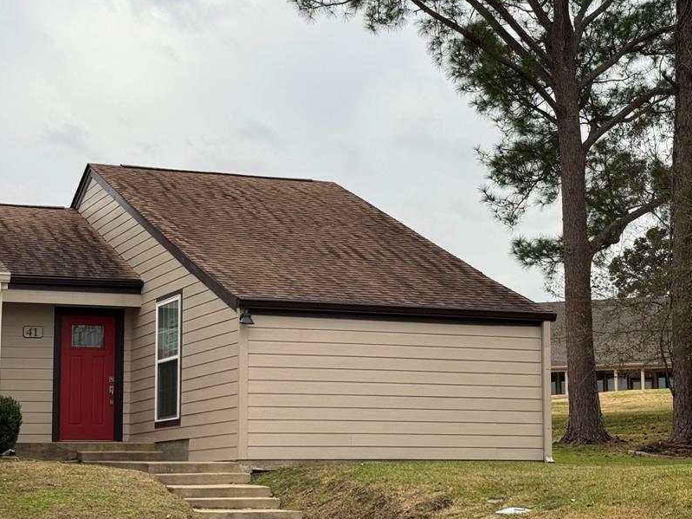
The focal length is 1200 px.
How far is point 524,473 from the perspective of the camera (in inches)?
562

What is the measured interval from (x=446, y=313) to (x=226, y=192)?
224 inches

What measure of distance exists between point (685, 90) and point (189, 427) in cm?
1240

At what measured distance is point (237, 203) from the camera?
68.5 ft

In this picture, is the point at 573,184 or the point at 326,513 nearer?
the point at 326,513

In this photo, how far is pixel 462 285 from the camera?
18.6m

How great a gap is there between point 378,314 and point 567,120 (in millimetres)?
9464

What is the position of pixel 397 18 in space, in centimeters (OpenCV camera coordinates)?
(106, -490, 2449)

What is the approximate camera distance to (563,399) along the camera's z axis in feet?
146

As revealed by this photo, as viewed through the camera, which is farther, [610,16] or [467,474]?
[610,16]

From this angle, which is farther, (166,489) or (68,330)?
(68,330)

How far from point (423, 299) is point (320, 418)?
2448 millimetres

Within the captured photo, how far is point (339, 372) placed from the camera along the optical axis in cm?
1690

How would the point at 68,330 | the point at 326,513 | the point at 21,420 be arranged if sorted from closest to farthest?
the point at 326,513
the point at 21,420
the point at 68,330

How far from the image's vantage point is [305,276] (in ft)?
57.8

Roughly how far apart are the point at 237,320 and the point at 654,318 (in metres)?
9.62

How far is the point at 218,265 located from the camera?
1733cm

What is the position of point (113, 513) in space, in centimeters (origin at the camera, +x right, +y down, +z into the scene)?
(-236, 258, 1216)

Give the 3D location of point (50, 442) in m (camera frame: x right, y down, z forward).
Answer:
(-4.53, 2.80, 18.42)

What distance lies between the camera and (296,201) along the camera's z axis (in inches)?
856

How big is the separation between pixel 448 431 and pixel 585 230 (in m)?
8.38

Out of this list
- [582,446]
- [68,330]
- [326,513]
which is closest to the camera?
[326,513]

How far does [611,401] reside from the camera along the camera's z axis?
40685 millimetres
